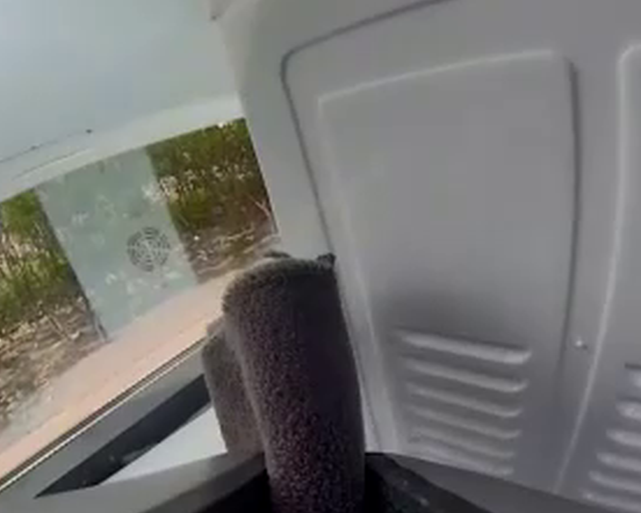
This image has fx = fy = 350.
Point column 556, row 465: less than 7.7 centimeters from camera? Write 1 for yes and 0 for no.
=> 0
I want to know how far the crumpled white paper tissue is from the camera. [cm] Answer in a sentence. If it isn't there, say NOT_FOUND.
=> NOT_FOUND
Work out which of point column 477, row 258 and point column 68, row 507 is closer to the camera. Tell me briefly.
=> Looks like point column 68, row 507.
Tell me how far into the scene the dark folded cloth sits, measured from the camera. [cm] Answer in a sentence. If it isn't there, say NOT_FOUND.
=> Its depth is about 8.4 centimeters.
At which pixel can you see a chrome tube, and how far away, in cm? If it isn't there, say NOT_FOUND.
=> NOT_FOUND
